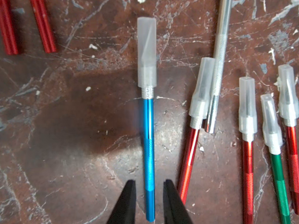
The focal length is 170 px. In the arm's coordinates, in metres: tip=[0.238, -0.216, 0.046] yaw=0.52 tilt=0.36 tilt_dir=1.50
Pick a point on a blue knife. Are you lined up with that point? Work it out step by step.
Blue knife: at (148, 150)
Going straight down, the gripper lands at: (139, 154)
Error right in the picture: about 0.005 m
Error up in the picture: about 0.006 m
Picture right, in the arm's axes = (cos(yaw), sin(yaw)) = (cos(0.52), sin(0.52)) = (0.868, 0.497)
Picture up, in the arm's axes = (-sin(yaw), cos(yaw)) = (-0.497, 0.868)
Move = error right * picture right + error up * picture up = 0.005 * (0.868, 0.497) + 0.006 * (-0.497, 0.868) = (0.001, 0.008) m
New position = tip + move = (0.238, -0.216) + (0.001, 0.008) = (0.239, -0.208) m
Length of the move = sqrt(0.001^2 + 0.008^2) = 0.008 m
Lined up (within 0.02 m)? 0.008 < 0.02, so yes
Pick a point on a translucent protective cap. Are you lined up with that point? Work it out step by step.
Translucent protective cap: at (146, 52)
Going straight down, the gripper lands at: (139, 154)
Error right in the picture: about 0.004 m
Error up in the picture: about 0.071 m
Picture right, in the arm's axes = (cos(yaw), sin(yaw)) = (cos(0.52), sin(0.52)) = (0.868, 0.497)
Picture up, in the arm's axes = (-sin(yaw), cos(yaw)) = (-0.497, 0.868)
Move = error right * picture right + error up * picture up = 0.004 * (0.868, 0.497) + 0.071 * (-0.497, 0.868) = (-0.032, 0.064) m
New position = tip + move = (0.238, -0.216) + (-0.032, 0.064) = (0.206, -0.152) m
Length of the move = sqrt((-0.032)^2 + 0.064^2) = 0.072 m
Lined up (within 0.02 m)? 0.072 >= 0.02, so no
